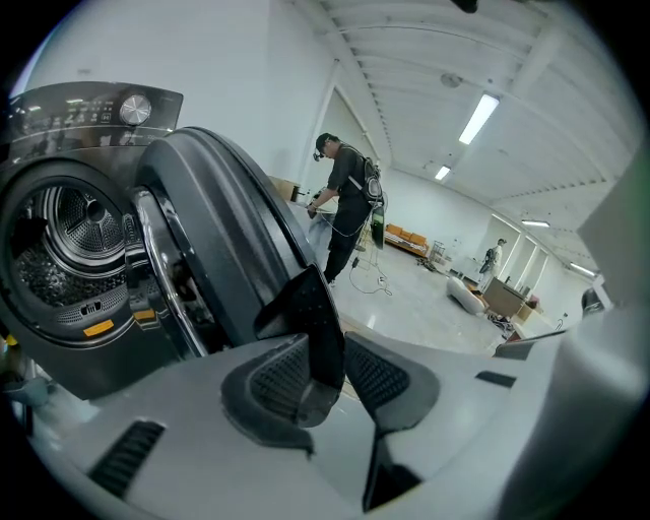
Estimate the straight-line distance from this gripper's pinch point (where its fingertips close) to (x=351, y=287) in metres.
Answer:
1.854

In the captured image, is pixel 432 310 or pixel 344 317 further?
pixel 432 310

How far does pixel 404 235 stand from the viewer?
5.049 metres

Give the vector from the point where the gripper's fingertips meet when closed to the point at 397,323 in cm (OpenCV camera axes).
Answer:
(78.3, 63.4, 137.9)

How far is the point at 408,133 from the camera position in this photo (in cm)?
251.3

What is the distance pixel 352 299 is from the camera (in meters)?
1.683

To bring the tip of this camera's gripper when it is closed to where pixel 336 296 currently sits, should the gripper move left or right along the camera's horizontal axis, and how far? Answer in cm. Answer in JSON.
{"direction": "right", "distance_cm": 13.0}

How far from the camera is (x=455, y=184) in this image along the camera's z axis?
3.576 m

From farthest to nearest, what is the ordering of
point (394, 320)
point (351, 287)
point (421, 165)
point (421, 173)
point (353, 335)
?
point (421, 173), point (421, 165), point (351, 287), point (394, 320), point (353, 335)

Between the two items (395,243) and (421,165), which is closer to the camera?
(421,165)

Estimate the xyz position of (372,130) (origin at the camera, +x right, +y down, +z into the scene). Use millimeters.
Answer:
(1041, -2803, 2655)

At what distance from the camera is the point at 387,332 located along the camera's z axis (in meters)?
1.326

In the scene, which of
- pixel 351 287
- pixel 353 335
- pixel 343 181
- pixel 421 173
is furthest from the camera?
pixel 421 173

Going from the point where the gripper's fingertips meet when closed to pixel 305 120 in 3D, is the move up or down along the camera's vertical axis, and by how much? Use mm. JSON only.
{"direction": "up", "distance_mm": 1515}

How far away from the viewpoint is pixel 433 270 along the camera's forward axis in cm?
391.5

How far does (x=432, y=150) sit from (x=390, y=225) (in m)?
2.876

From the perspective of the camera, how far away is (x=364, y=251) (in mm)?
3546

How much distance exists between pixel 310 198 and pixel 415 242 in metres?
4.555

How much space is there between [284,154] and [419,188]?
496.2 cm

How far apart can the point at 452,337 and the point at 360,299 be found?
4.372 feet

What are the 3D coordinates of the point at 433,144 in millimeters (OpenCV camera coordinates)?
(2378, -2516, 2450)

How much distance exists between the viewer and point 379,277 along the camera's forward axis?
2443mm

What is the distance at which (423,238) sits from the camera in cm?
470.4

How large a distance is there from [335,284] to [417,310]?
120.6 centimetres

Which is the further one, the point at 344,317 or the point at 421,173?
the point at 421,173

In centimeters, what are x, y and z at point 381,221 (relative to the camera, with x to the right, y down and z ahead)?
(49.3, -32.7, 125.4)

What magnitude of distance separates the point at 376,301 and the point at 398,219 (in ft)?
14.154
